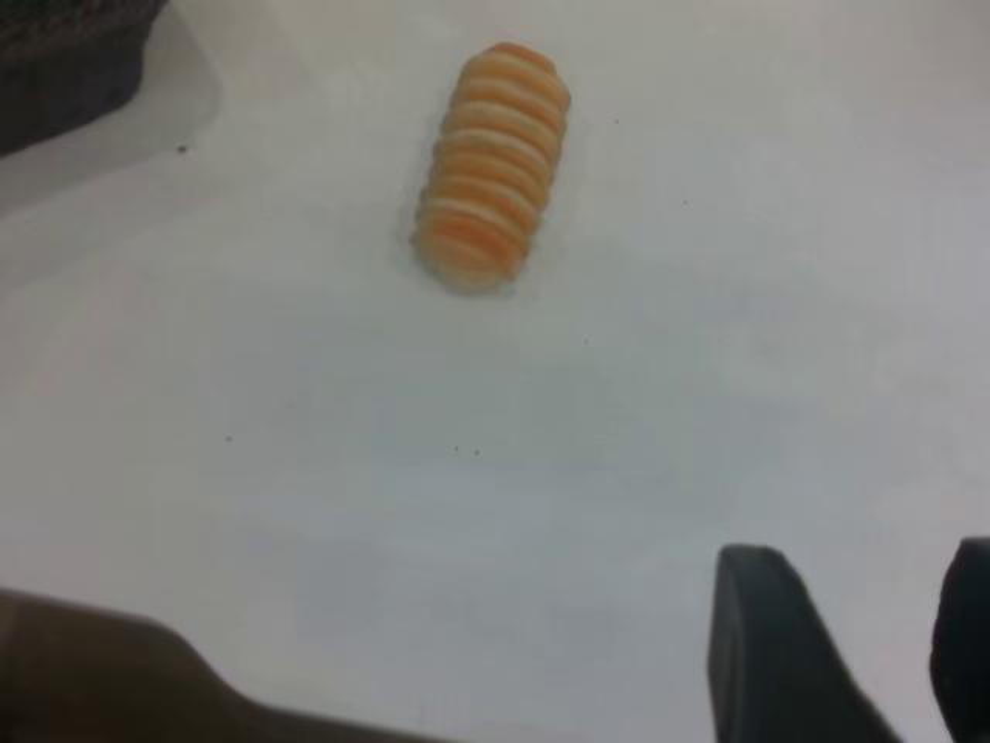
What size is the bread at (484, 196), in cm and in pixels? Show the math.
Real size: about 13.9 cm
Edge pixels: (457, 289), (528, 48)
Size in pixels = sqrt((528 - 457)^2 + (289 - 48)^2) = 251 px
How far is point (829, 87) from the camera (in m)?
0.57
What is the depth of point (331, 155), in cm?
51.6
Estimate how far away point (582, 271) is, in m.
0.50
